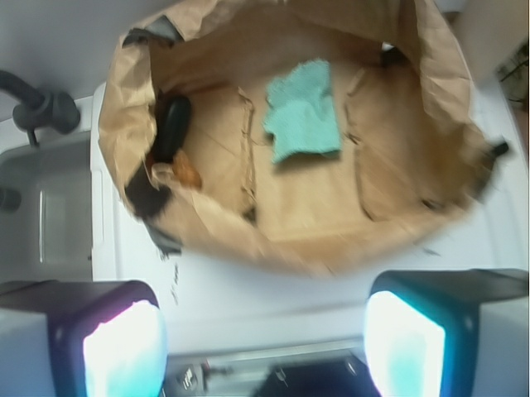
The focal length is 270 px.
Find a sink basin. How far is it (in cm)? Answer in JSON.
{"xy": [49, 216], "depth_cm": 29.6}
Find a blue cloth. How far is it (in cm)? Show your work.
Pixel: (303, 110)
Edge pixels: (266, 115), (333, 106)
Size in the image = sqrt((333 - 266)^2 + (115 - 106)^2) = 68 px
Physical size: about 6.8 cm
Depth = focal length * physical size / size in the image = 270 * 6.8 / 68 = 27.0 cm
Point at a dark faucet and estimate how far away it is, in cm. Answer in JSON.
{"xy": [37, 108], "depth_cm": 26.9}
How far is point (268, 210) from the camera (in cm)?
26.6
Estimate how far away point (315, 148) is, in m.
0.25
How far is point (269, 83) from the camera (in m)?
0.28
